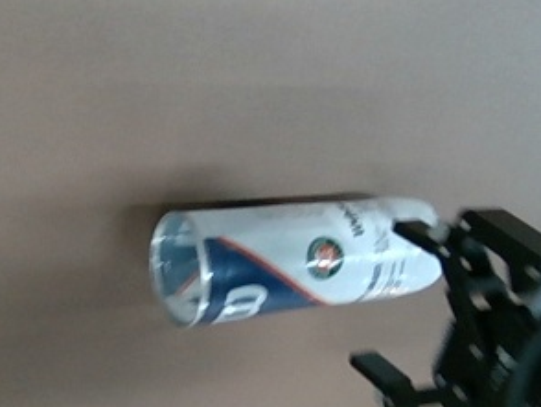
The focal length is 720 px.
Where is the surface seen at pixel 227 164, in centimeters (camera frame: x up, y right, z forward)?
(2.6, -3.1, 50.4)

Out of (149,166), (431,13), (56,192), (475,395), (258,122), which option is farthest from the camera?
(431,13)

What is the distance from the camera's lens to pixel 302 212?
49.1 cm

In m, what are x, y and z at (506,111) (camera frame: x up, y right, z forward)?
(0.072, 0.190, 0.638)

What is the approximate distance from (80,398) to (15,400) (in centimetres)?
4.9

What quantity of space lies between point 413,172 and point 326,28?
150 mm

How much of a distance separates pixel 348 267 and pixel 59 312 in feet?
0.649

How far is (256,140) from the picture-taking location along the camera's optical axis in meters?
0.512

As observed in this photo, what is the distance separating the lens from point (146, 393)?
1.729 ft

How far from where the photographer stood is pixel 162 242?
46.1 cm

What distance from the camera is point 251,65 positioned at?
0.489 m

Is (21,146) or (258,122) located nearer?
(21,146)

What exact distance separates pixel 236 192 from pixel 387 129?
0.438ft

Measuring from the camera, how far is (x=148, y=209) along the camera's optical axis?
1.574ft

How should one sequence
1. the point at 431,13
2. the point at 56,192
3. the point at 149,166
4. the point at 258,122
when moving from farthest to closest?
the point at 431,13 > the point at 258,122 > the point at 149,166 > the point at 56,192

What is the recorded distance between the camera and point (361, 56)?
538mm

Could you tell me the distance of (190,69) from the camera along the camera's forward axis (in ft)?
1.526

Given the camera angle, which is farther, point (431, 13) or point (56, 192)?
point (431, 13)

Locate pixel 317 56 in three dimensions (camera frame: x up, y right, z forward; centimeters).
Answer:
(9.9, 2.9, 51.6)

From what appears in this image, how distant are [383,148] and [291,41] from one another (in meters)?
0.124

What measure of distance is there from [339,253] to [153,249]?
12.4cm

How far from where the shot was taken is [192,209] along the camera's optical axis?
0.500m
